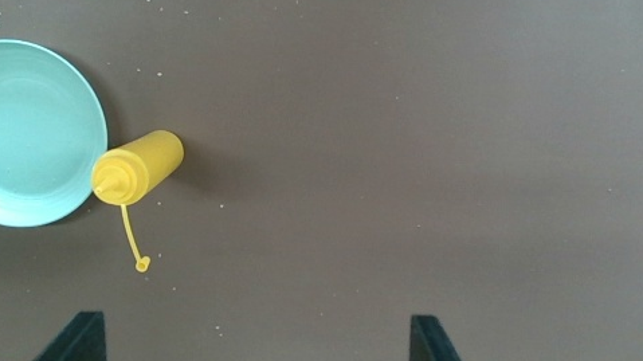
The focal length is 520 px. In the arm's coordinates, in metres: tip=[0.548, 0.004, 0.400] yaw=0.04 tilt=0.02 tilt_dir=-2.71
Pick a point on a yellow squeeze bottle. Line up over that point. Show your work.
Yellow squeeze bottle: pixel (134, 168)
Spot straight below the gripper: (292, 146)
Gap right in the picture ≈ -0.126 m
Gap up in the picture ≈ 0.004 m
Picture right, in the arm's axes = (cos(yaw), sin(yaw)) = (cos(0.04), sin(0.04)) = (0.999, 0.040)
Picture up, in the arm's axes = (-sin(yaw), cos(yaw)) = (-0.040, 0.999)
Move = gap right × picture right + gap up × picture up = -0.126 × (0.999, 0.040) + 0.004 × (-0.040, 0.999) = (-0.126, -0.001) m
Goal = tip + move = (0.548, 0.004) + (-0.126, -0.001) = (0.422, 0.003) m
Length of the move = √((-0.126)² + (-0.001)²) = 0.126 m
Lined up before the move (within 0.02 m)? 0.126 ≥ 0.02, so no
